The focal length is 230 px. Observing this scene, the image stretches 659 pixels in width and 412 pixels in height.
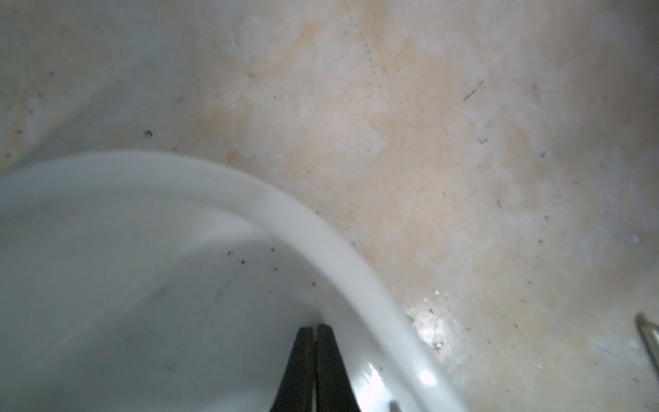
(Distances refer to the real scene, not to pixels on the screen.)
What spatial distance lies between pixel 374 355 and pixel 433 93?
92 millimetres

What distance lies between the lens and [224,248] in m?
0.083

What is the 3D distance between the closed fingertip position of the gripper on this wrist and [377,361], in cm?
2.3

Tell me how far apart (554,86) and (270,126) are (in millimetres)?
105

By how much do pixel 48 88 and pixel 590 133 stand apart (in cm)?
19.7

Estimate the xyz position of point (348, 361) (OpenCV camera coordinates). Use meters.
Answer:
(0.010, 0.052, 0.083)

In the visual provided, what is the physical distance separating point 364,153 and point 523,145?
6.0cm

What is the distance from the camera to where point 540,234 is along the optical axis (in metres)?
0.085

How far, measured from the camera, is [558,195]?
3.36 inches

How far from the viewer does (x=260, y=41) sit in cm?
8.2

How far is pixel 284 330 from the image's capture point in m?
0.081

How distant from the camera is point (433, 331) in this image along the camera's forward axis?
0.275ft

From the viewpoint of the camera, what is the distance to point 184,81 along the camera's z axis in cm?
8.2

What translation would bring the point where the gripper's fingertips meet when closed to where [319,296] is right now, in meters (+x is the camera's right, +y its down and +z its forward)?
(-0.001, -0.020, -0.012)

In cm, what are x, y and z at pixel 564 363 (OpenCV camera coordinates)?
(9.2, 5.5, 8.6)

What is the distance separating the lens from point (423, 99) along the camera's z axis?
84 mm

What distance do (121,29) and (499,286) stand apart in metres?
0.161

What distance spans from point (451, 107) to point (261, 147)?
0.233 ft

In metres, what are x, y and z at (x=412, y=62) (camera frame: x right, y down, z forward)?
(0.033, -0.049, 0.084)

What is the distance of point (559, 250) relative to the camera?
0.085m

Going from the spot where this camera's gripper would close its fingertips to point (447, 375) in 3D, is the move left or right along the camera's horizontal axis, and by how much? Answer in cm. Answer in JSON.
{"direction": "right", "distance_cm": 4.6}
